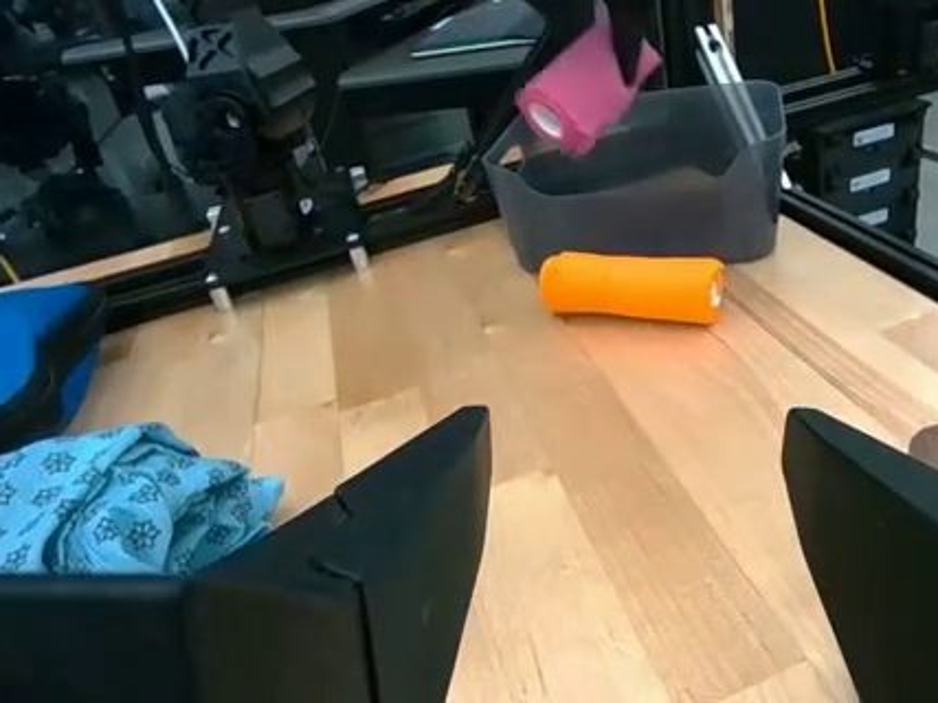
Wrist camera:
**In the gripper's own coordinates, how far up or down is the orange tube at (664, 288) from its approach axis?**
The TCP, moving up or down in the gripper frame to center on the orange tube at (664, 288), needs to go 76 mm down.

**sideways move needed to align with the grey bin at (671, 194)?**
The arm's lateral step to align the jaws with the grey bin is 56 mm to the right.

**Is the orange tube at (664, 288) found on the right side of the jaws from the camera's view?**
yep

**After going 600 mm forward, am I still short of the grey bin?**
nope

